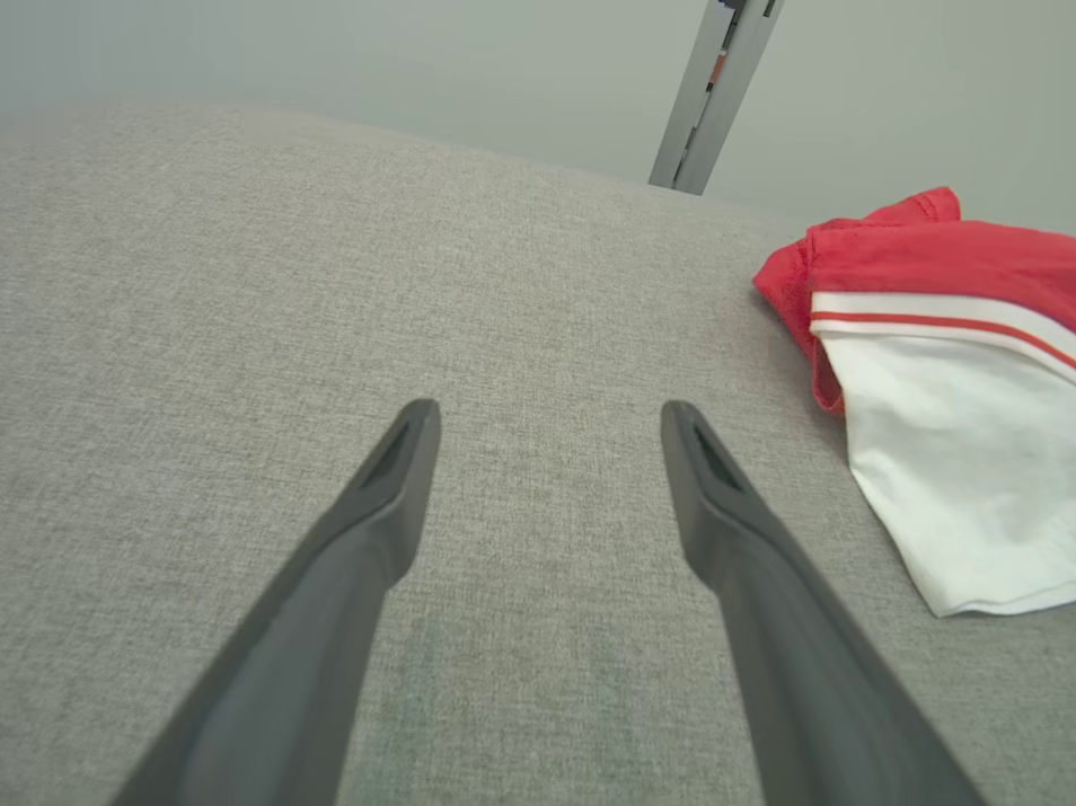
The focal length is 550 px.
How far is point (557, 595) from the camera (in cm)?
15.7
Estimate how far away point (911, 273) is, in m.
0.215
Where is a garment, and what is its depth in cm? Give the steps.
Position in the image: (1022, 351)
Endpoints: (993, 224), (1059, 603)
Span in the image = √((1059 - 993)² + (603 - 224)²) = 385 px
True span ≈ 15.1 cm
Depth = focal length × true span / span in the image = 550 × 15.1 / 385 = 21.6 cm
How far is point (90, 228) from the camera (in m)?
0.231
